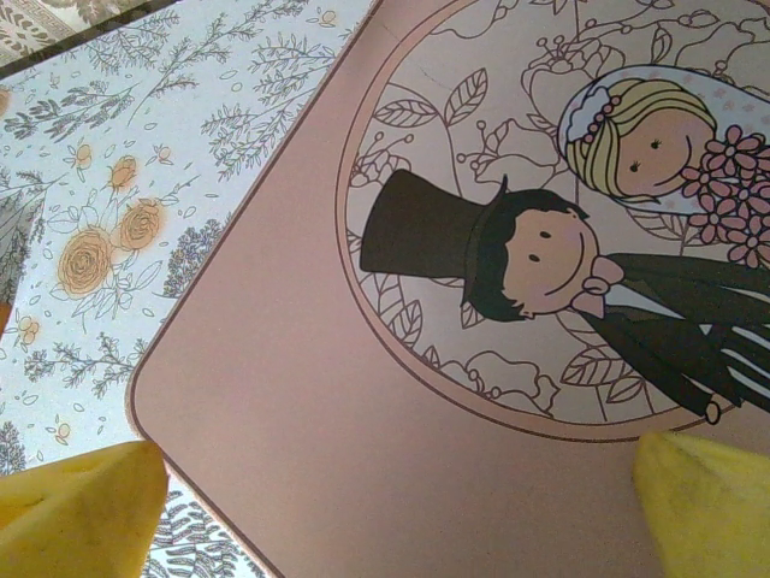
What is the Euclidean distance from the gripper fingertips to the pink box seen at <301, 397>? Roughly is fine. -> The gap is 3 centimetres.
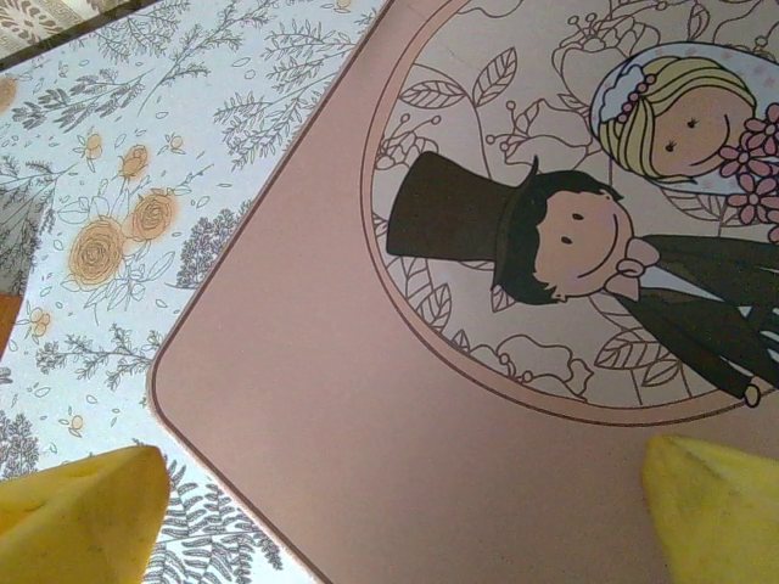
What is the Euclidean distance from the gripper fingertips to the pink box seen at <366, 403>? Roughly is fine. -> The gap is 2 centimetres.
